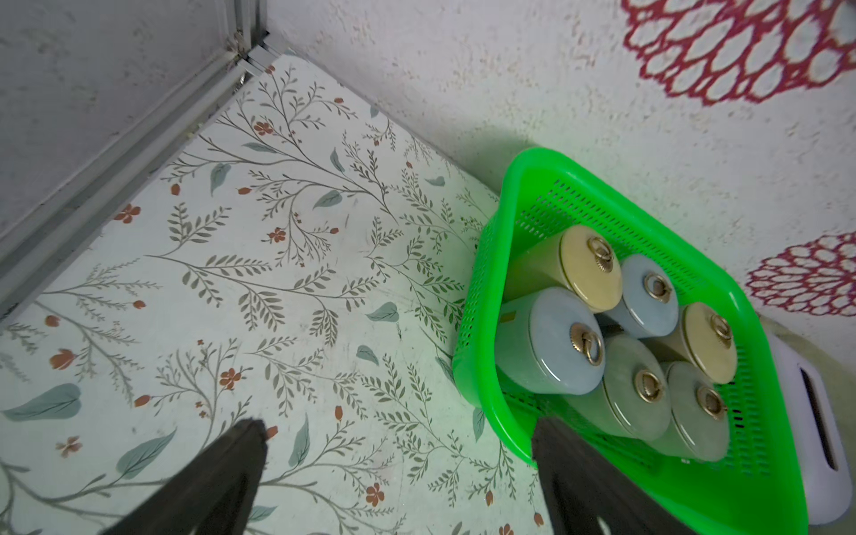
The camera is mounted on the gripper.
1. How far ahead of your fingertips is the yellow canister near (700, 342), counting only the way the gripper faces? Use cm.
16.6cm
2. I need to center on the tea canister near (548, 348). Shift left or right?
right
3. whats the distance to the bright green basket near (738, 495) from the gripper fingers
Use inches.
16.0in
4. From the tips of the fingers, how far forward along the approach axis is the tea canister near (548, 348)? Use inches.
4.2in
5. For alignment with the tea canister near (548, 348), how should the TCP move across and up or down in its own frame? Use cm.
right: 10.4cm, down: 6.3cm
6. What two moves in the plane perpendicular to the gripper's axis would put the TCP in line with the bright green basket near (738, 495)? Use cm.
right: 32.1cm, down: 22.8cm
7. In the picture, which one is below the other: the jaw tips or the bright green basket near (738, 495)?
the bright green basket near (738, 495)
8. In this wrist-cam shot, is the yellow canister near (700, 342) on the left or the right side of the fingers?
right
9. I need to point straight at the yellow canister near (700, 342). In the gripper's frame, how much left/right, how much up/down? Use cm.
right: 28.7cm, down: 10.8cm
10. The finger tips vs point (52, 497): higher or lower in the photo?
higher
